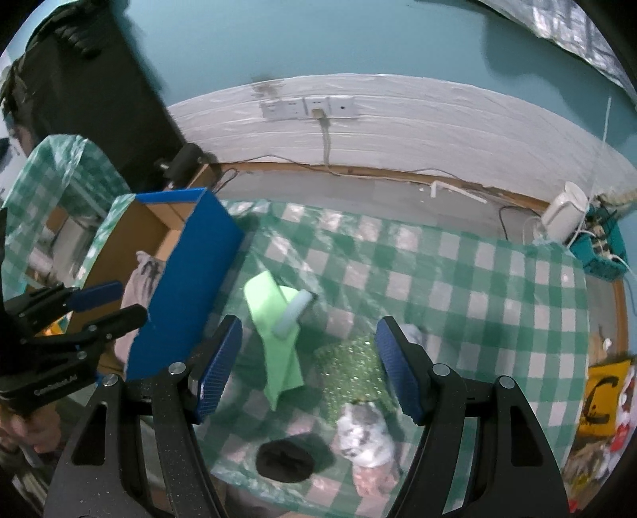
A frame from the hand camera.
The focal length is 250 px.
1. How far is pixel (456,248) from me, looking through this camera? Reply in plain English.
11.4 inches from the camera.
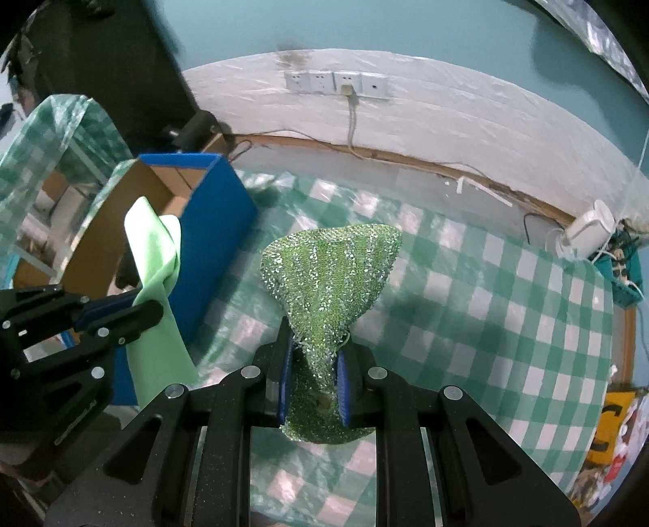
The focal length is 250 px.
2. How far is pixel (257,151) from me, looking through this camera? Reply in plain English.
38.2 inches from the camera.
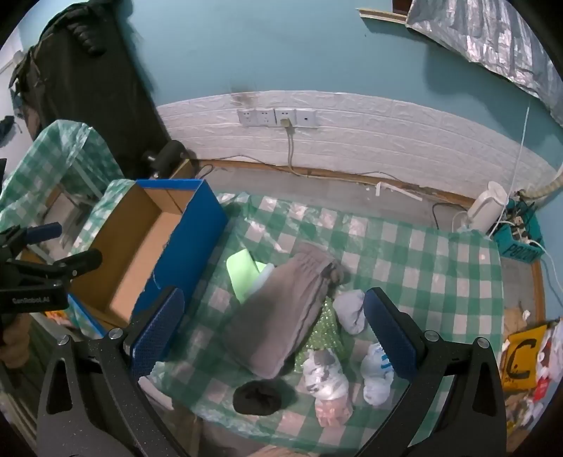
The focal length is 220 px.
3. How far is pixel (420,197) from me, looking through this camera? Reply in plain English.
31.7 inches from the camera.
